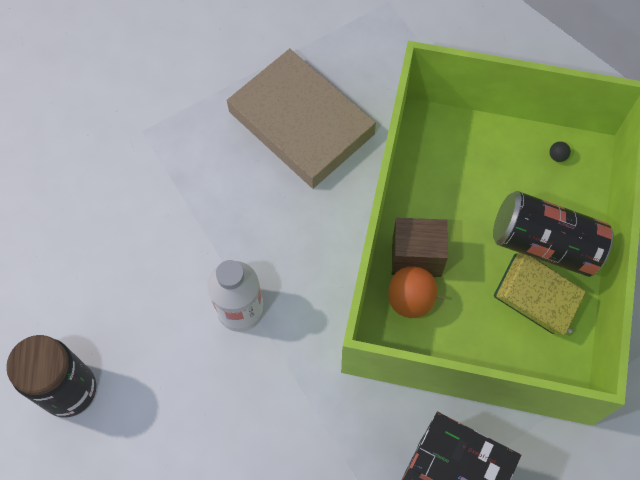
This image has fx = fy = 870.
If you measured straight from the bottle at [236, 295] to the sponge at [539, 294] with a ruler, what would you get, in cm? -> 35.2cm
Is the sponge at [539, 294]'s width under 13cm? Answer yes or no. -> yes
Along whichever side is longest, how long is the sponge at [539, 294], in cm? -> 9.6cm
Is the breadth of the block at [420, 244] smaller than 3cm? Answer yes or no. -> no
